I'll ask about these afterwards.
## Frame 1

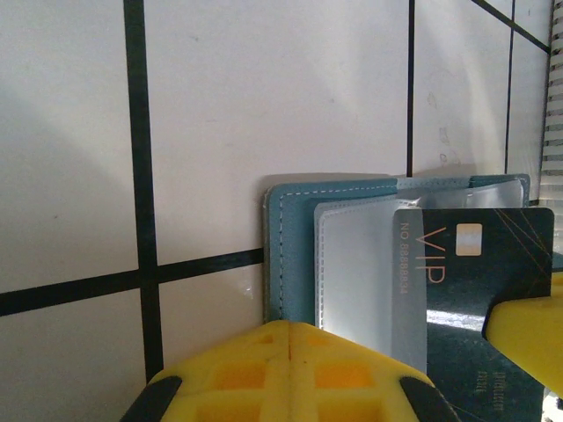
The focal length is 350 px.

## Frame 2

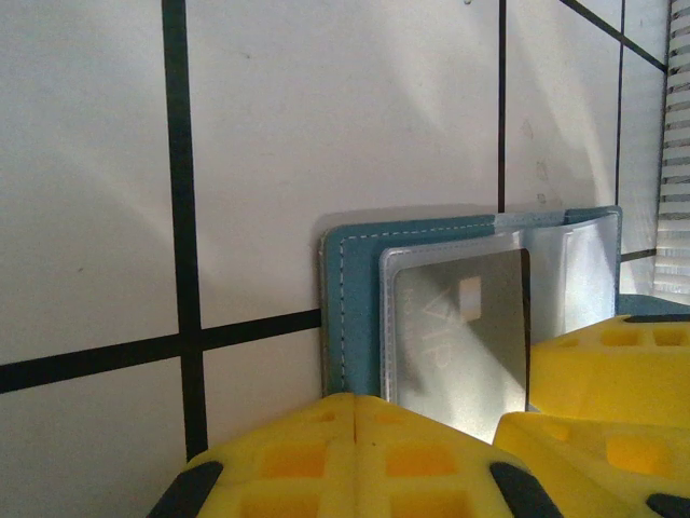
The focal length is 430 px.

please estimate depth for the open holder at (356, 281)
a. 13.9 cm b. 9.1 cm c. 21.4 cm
b

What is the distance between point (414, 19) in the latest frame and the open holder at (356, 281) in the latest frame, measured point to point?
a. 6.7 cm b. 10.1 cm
a

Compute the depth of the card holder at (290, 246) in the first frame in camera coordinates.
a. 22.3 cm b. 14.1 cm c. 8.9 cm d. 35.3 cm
c

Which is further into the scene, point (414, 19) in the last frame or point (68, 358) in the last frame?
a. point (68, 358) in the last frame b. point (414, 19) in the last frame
b

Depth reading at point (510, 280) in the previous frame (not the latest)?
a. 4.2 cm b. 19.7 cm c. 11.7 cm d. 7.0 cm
c

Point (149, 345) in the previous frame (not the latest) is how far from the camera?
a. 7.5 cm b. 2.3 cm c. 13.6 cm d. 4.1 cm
a

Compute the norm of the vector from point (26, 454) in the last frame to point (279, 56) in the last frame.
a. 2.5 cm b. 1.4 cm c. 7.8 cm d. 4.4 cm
c

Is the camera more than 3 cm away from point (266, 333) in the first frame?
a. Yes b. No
a

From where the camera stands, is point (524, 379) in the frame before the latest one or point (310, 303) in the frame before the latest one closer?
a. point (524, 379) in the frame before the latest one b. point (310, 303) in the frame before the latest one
b

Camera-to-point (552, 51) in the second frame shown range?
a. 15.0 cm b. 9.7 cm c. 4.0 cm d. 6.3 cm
a

